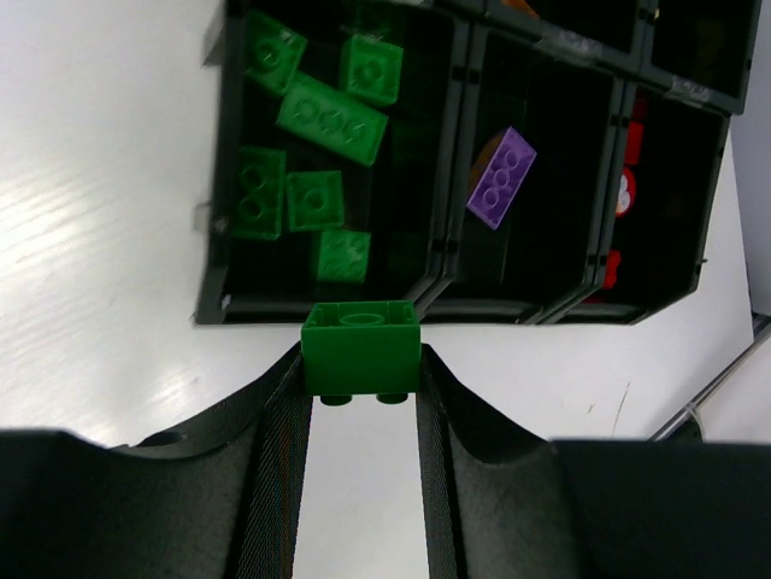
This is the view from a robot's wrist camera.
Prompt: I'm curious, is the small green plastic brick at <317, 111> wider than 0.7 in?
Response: yes

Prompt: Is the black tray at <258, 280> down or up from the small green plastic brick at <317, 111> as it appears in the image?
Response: down

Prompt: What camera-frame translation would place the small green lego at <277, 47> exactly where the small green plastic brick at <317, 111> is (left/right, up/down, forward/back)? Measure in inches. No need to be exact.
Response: right: 1 in, down: 1 in and forward: 1 in

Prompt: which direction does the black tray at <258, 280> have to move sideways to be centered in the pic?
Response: right

